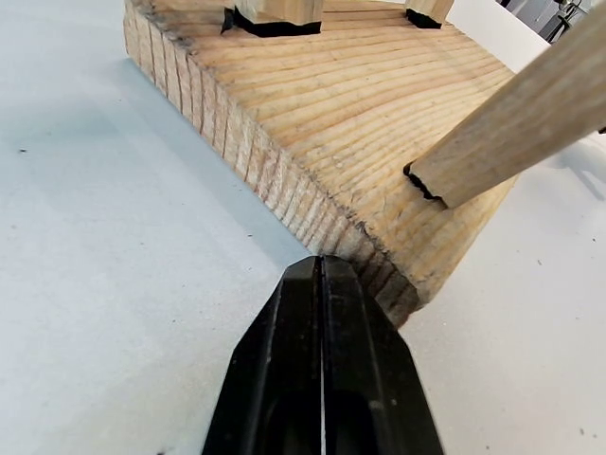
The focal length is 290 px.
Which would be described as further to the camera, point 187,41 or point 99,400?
point 187,41

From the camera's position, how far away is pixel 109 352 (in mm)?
74

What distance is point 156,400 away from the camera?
0.238 feet

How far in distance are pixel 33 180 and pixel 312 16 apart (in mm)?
124

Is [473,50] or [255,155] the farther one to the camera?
[473,50]

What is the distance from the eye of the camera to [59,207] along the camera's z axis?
8.8cm

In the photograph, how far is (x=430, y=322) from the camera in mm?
102

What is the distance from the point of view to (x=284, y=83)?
0.347 feet

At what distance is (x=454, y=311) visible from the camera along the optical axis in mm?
109

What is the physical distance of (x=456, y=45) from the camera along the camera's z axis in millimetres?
203

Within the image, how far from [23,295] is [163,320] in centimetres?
3.5

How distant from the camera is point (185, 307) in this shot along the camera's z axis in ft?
0.280

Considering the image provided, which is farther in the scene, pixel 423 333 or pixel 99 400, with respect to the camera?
pixel 423 333

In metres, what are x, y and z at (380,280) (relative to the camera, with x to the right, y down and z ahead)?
(0.020, 0.010, 0.086)

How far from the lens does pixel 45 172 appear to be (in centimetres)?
9.2

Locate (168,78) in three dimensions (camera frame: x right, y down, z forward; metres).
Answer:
(-0.055, -0.064, 0.110)

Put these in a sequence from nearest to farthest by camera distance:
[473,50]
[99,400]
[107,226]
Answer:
1. [99,400]
2. [107,226]
3. [473,50]

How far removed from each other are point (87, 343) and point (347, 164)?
0.293ft

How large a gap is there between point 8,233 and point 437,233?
0.417ft

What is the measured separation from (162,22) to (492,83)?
18.7cm

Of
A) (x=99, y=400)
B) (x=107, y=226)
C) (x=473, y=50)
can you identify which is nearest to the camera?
(x=99, y=400)

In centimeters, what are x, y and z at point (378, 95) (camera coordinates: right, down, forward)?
(2.8, -6.4, 12.3)

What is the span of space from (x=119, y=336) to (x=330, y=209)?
6.8 cm
